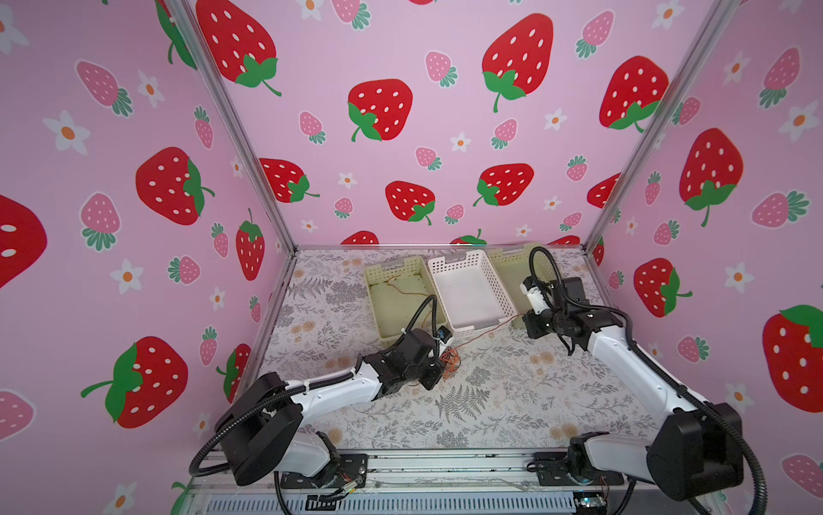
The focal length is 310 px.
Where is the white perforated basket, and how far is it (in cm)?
(469, 295), 106.6 cm
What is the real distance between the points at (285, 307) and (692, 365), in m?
1.183
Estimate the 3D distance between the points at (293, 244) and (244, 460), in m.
0.951
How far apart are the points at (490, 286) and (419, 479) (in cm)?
61.5
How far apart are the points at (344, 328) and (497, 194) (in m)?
0.690
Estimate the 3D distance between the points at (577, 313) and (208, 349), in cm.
88.9
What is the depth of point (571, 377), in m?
0.905
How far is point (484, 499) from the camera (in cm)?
71.9
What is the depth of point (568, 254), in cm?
122.1
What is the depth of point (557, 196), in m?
1.108
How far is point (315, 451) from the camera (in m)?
0.605
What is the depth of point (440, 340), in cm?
74.2
